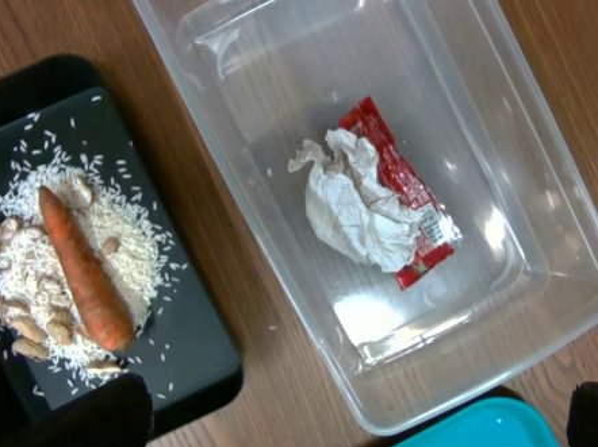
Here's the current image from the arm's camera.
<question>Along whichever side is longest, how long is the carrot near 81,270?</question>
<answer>12.5 cm</answer>
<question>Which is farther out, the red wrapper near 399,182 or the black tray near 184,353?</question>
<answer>the black tray</answer>
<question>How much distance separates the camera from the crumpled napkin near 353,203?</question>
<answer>29.2 cm</answer>
